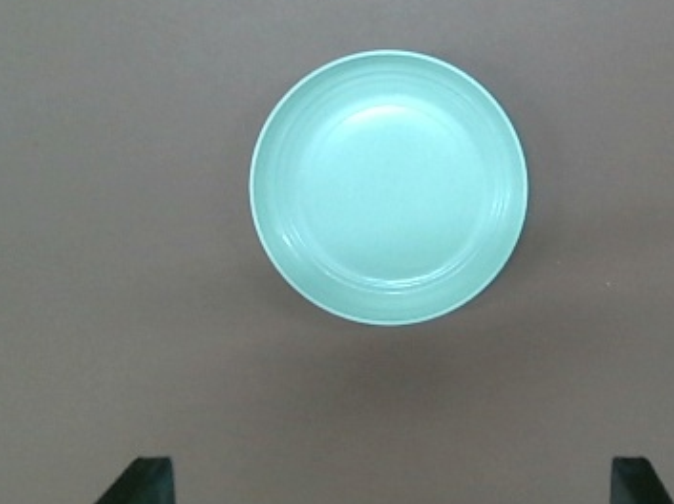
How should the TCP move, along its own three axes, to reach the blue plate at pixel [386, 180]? left: 1.2 inches, up: 1.5 inches, forward: 15.3 inches
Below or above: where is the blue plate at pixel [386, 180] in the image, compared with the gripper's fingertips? above
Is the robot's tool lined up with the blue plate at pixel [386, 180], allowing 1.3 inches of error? no
